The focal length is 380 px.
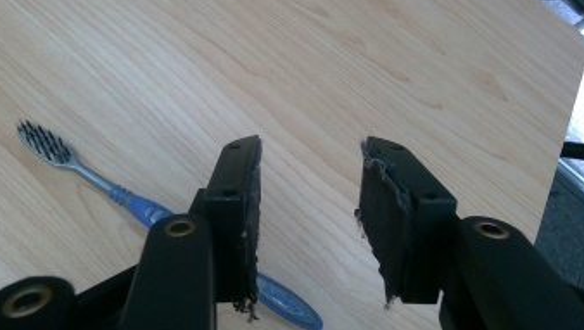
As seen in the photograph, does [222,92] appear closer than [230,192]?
No

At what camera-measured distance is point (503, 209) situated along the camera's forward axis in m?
0.28

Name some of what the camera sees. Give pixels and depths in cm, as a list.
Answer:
- toothbrush [142,208]: 18.3 cm

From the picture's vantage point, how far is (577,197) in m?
1.29

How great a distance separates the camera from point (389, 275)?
0.284 ft

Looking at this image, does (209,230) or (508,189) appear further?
(508,189)

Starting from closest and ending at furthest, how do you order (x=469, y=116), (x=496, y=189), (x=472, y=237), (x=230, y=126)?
(x=472, y=237) < (x=230, y=126) < (x=496, y=189) < (x=469, y=116)

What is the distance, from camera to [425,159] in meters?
0.27

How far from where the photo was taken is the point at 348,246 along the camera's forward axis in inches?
8.85

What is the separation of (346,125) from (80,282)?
184mm

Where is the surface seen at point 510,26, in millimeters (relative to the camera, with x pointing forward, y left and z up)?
(389, -224, 142)

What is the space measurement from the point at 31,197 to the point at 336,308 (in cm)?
16.5

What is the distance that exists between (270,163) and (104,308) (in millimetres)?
169

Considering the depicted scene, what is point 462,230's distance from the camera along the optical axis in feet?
0.24

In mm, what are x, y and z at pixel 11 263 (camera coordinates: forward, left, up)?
(163, 126, -44)

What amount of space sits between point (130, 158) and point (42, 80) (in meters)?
0.07

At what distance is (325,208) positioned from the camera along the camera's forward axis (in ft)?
0.75

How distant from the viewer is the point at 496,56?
0.36m
